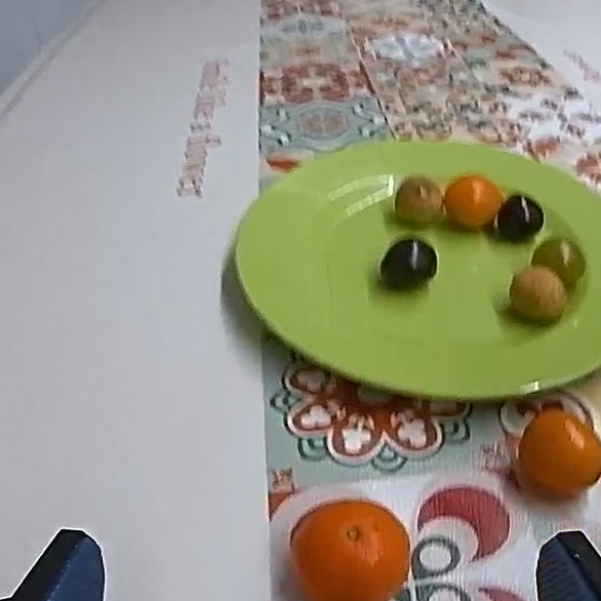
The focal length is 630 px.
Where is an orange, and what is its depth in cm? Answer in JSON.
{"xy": [353, 549], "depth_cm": 18.9}
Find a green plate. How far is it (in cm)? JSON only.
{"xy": [313, 238], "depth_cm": 33.5}
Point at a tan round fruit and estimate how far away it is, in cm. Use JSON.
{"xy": [534, 289], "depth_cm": 27.6}
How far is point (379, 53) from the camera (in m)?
0.56
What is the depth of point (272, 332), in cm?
30.2
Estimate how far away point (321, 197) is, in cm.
35.3
